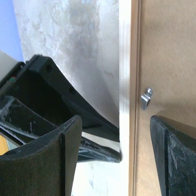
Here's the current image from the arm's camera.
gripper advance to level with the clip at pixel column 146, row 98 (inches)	0.6
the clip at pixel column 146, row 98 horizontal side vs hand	right
